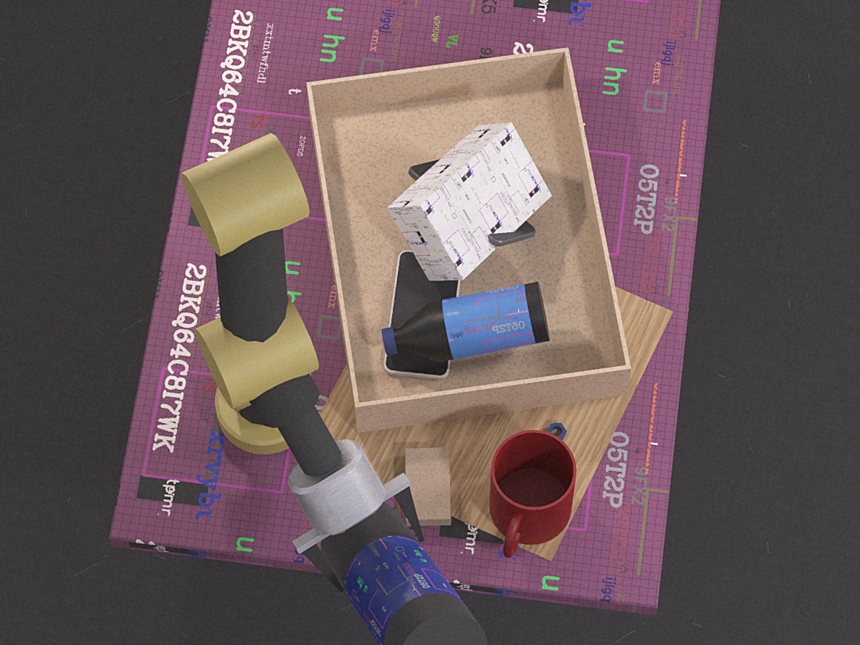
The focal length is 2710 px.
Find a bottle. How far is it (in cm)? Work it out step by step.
Position in the image: (472, 325)
Edges: (383, 342), (544, 311)
Size in pixels = √((544 - 383)² + (342 - 311)²) = 164 px
Actual size ≈ 18.0 cm
Distance = focal length · actual size / size in pixels = 2710 · 18.0 / 164 = 297.4 cm
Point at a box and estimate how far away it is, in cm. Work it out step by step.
Position in the image: (429, 484)
Edges: (426, 447), (428, 525)
Size in pixels = √((428 - 426)² + (525 - 447)²) = 78 px
Actual size ≈ 8.8 cm
Distance = focal length · actual size / size in pixels = 2710 · 8.8 / 78 = 305.7 cm
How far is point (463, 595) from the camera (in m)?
3.549
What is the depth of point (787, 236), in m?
3.757
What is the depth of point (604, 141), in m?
3.121
